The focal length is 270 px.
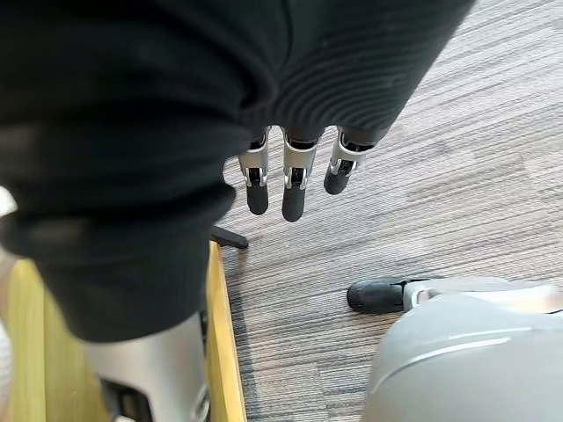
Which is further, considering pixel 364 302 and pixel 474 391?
pixel 364 302

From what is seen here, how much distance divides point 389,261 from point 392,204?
11.3cm

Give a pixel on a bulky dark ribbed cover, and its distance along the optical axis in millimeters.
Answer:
(291,61), 53 millimeters

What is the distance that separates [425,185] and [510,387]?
478mm

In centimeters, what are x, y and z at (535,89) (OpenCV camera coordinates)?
(47.7, -23.9, 46.8)

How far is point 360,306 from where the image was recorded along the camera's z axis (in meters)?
0.50

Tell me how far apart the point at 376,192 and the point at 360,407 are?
0.41 m

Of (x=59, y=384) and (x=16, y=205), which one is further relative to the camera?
(x=59, y=384)

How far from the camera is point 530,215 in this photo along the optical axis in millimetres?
444

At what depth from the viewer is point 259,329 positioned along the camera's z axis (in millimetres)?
569

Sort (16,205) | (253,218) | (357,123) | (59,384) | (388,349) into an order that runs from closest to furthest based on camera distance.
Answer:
1. (16,205)
2. (357,123)
3. (388,349)
4. (59,384)
5. (253,218)

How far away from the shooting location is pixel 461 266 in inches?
18.34

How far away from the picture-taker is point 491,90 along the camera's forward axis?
49.4 centimetres

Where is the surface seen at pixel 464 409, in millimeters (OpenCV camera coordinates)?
(70, 69, 95)

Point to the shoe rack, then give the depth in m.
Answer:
(226,352), 0.483 m

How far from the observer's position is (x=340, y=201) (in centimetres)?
55.7

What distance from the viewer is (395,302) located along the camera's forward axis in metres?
0.48

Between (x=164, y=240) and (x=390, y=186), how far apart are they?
54.7cm

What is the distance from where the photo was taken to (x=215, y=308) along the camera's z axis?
50.1 cm
